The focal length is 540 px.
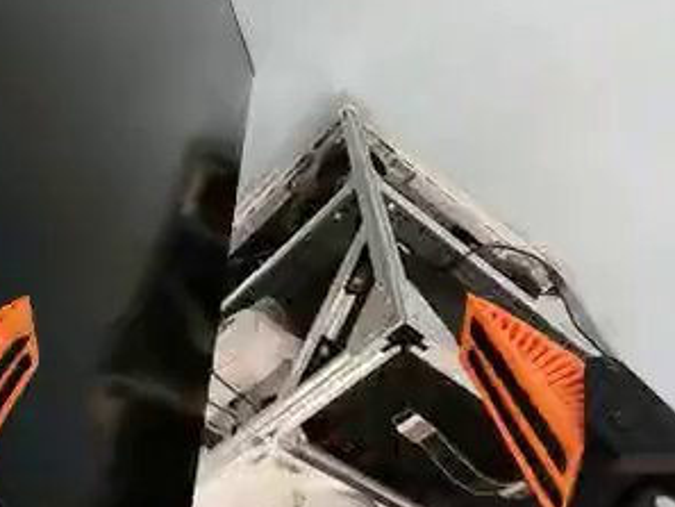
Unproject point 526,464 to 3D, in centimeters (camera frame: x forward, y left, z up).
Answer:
(15.7, -4.7, -5.3)

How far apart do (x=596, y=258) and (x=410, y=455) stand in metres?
0.69

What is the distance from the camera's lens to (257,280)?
735 mm

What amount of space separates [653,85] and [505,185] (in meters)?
0.26

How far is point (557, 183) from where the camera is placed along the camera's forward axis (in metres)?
1.02

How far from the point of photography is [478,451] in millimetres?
591

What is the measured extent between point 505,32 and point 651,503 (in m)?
0.85

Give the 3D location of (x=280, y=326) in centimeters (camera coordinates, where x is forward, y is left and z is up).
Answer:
(68.4, 7.2, -8.8)

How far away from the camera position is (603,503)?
5.11 inches

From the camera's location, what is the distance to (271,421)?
523 millimetres

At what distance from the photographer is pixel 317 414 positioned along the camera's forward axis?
562 mm

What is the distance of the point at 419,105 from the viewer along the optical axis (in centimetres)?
91.1

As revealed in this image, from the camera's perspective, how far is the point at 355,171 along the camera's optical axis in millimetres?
678

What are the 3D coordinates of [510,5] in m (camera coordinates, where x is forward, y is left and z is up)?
(0.826, -0.254, 0.371)

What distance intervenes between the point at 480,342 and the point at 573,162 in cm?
90.8

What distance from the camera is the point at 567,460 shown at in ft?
0.45
